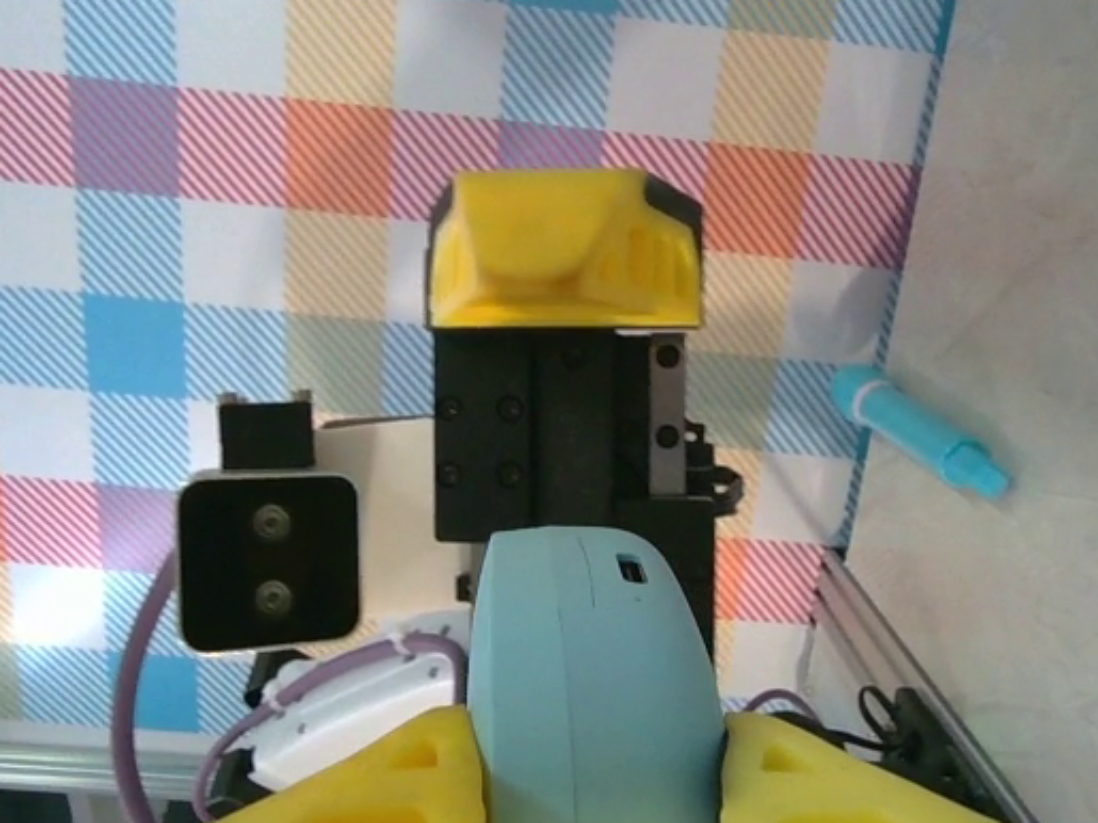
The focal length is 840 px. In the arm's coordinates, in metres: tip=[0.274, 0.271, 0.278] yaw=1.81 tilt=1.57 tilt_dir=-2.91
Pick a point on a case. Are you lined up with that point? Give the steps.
Case: pixel (593, 745)
Where the gripper would land if lowered straight down: right of the image
Offset right in the image ≈ 0.010 m, after correcting for the viewing angle (in raw pixels, the point is left of the landing spot)
Offset up in the image ≈ -0.009 m
Image right, in the arm's axes = (cos(yaw), sin(yaw)) = (cos(1.81), sin(1.81)) = (-0.237, 0.972)
Image up, in the arm's axes = (-sin(yaw), cos(yaw)) = (-0.972, -0.237)
Move = offset right × image right + offset up × image up = 0.010 × (-0.237, 0.972) + (-0.009) × (-0.972, -0.237) = (0.006, 0.012) m
Goal = tip + move = (0.274, 0.271) + (0.006, 0.012) = (0.280, 0.283) m
Length of the move = √(0.006² + 0.012²) = 0.013 m
Lined up (within 0.02 m)? 0.013 < 0.02, so yes
